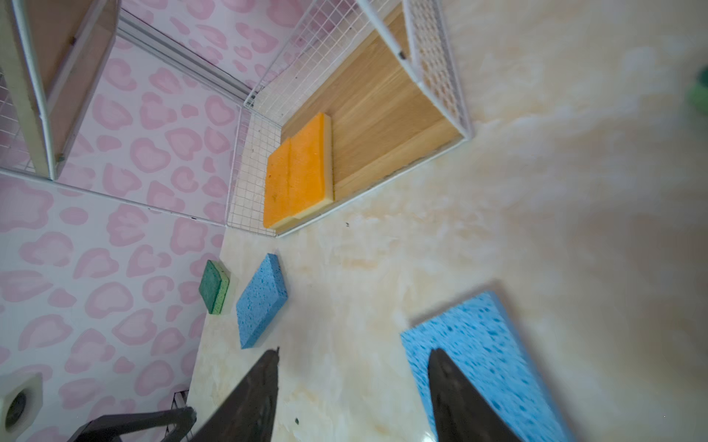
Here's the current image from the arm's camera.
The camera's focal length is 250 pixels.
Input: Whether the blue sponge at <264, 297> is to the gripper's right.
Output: nope
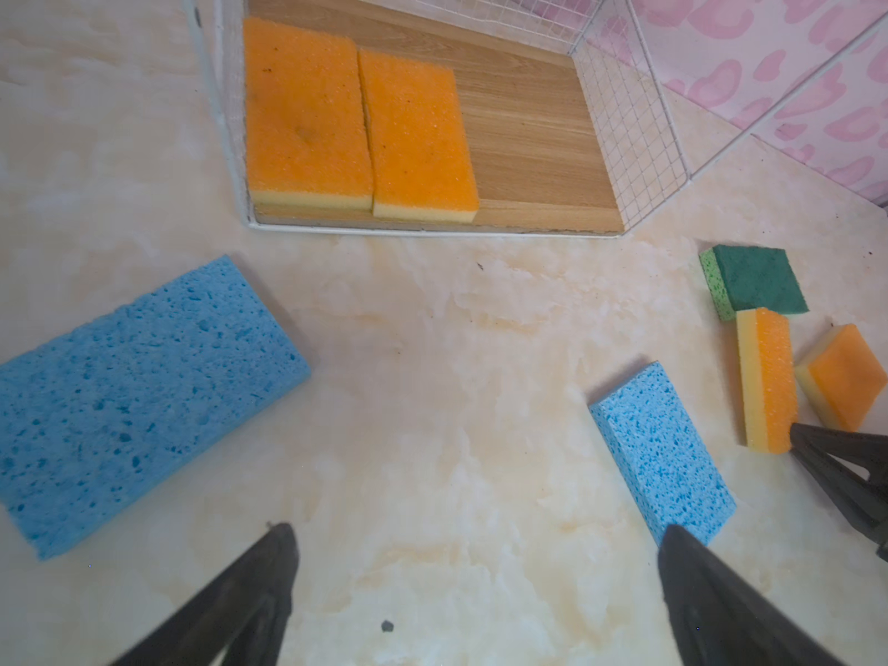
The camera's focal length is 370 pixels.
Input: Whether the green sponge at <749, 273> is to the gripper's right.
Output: yep
